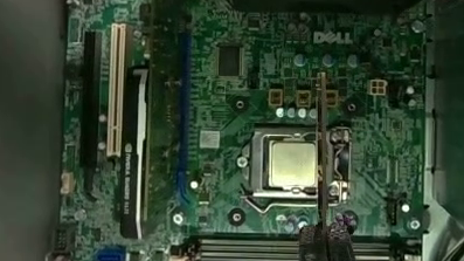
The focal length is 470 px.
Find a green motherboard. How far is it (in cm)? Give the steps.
Pixel: (228, 167)
Endpoints: (64, 133), (423, 133)
Size in pixels = 423 - 64 = 359 px
Real size ≈ 24.3 cm
Depth = focal length · real size / size in pixels = 470 · 24.3 / 359 = 31.8 cm
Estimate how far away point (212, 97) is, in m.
0.314
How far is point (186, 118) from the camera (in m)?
0.307
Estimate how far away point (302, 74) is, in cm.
31.4
